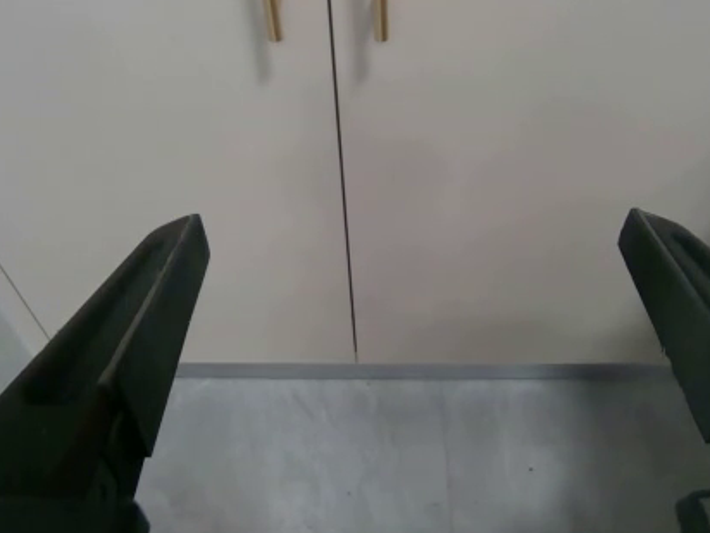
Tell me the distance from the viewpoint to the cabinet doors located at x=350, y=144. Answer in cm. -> The cabinet doors located at x=350, y=144 sits about 50.8 cm away.
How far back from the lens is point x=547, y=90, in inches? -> The camera is 18.3 in from point x=547, y=90.
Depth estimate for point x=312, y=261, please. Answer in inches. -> I'd estimate 24.1 in.
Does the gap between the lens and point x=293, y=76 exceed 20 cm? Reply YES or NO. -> YES.
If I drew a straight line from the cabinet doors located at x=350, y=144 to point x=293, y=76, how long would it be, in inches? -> Close to 3.1 in.
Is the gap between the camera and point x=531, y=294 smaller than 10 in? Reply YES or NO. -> NO.
